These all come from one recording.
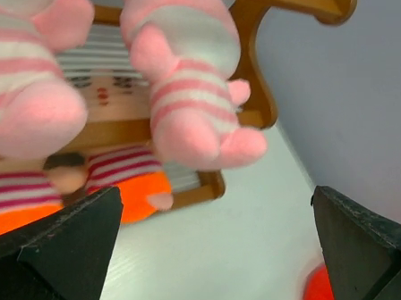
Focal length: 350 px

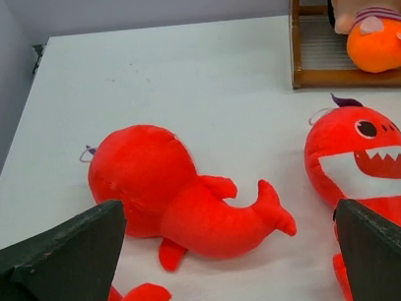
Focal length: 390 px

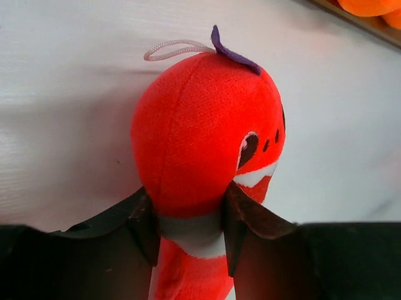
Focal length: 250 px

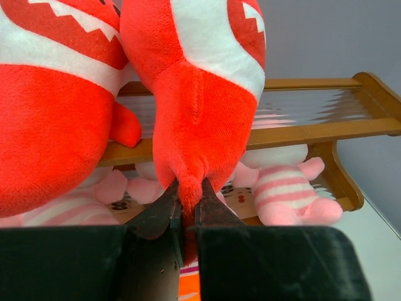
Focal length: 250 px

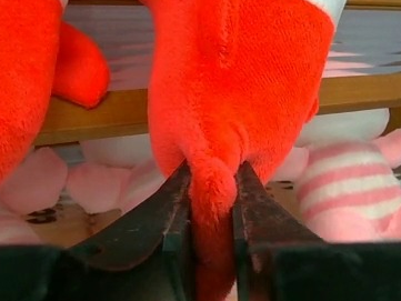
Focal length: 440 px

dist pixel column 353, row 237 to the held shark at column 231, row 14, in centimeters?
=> 19.4 cm
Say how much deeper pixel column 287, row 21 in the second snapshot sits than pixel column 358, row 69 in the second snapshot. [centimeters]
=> 13.2 cm
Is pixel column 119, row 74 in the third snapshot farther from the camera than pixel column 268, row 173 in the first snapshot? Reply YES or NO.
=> NO
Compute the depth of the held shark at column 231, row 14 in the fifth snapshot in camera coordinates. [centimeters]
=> 13.8 cm
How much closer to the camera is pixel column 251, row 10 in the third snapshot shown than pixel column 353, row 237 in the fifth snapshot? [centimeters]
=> 4.9 cm
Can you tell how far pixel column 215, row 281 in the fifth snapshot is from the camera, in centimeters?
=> 11.0 cm
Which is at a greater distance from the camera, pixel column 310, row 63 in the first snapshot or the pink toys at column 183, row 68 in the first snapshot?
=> pixel column 310, row 63 in the first snapshot
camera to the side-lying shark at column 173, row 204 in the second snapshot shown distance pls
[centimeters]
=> 37.8 cm
